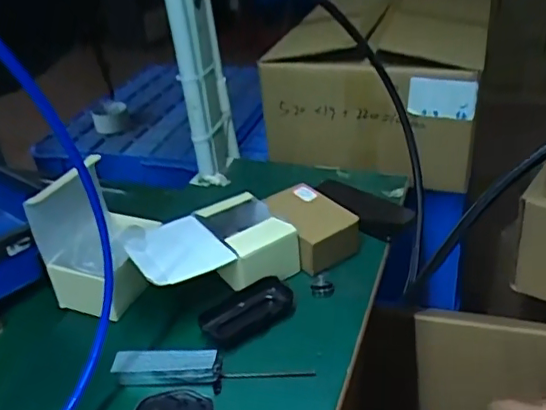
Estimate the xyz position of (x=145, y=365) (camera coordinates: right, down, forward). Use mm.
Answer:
(-133, 167, 581)

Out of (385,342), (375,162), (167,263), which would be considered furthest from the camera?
(375,162)

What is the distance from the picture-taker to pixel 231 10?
2.242 metres

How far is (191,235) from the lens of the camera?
680mm

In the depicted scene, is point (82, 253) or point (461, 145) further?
point (461, 145)

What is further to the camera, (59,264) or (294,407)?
(59,264)

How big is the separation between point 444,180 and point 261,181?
1.033ft

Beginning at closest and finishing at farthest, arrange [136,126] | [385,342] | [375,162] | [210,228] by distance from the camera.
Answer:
[210,228] → [385,342] → [375,162] → [136,126]

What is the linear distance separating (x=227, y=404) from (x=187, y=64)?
48.7 cm

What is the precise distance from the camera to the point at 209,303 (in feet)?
2.184

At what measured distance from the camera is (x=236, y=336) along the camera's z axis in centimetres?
62.0

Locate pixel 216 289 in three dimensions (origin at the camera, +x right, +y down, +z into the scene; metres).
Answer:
(-0.068, 0.102, 0.674)

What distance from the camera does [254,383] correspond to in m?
0.573

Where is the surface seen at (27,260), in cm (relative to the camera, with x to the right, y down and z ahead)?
(-30.1, 6.8, 68.6)

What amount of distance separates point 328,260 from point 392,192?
0.641 ft

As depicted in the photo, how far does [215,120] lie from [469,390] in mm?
645

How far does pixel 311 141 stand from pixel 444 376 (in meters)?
0.479

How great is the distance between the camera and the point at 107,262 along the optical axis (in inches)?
19.30

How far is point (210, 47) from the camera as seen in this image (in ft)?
2.714

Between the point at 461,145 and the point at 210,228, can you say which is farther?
the point at 461,145

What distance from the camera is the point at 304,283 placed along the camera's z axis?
688mm

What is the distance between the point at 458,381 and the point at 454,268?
21.2cm

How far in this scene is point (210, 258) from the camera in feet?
2.115
